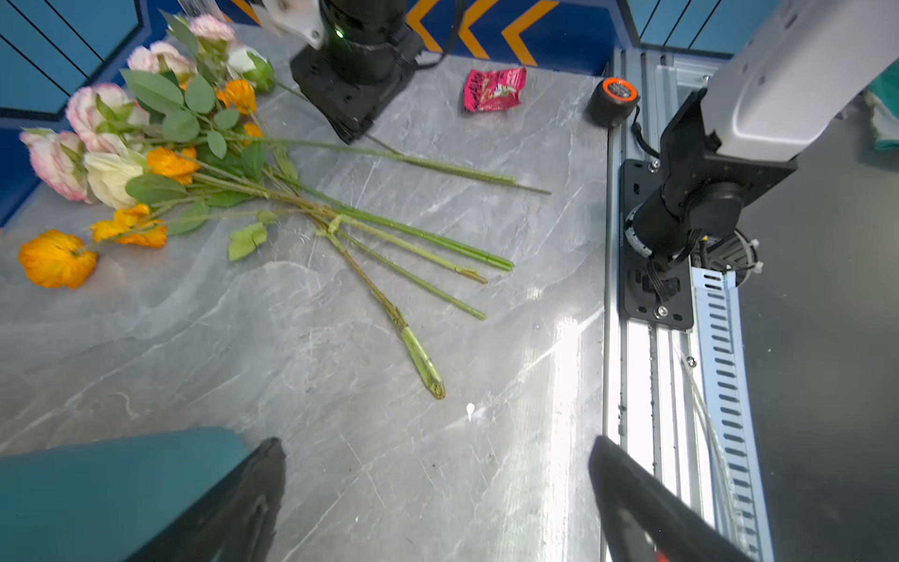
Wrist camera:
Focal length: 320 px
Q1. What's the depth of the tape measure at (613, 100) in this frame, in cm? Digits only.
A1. 40.1

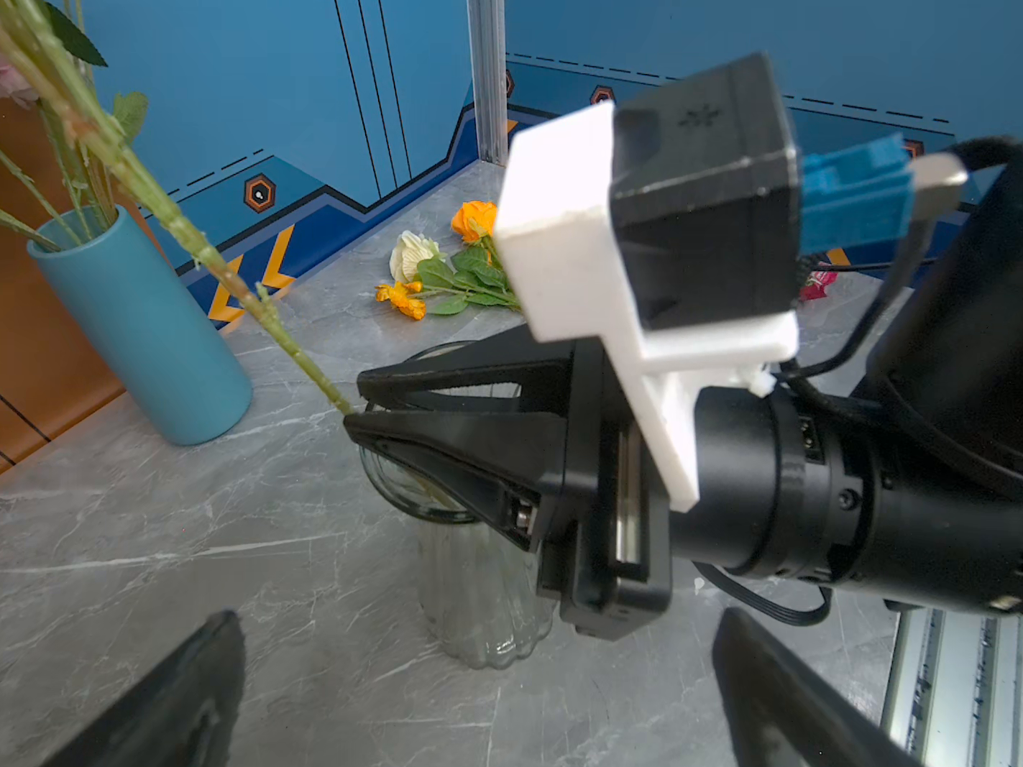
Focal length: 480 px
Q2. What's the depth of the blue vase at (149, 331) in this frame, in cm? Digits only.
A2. 41.2

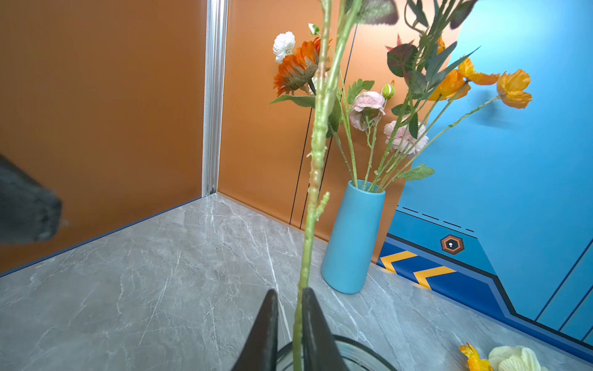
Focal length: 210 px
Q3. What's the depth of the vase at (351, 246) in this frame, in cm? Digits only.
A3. 41.0

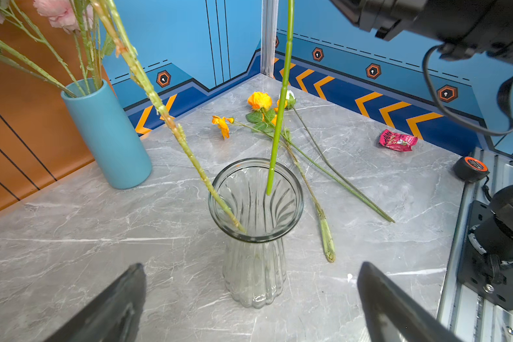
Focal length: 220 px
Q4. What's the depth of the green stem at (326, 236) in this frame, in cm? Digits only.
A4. 41.4

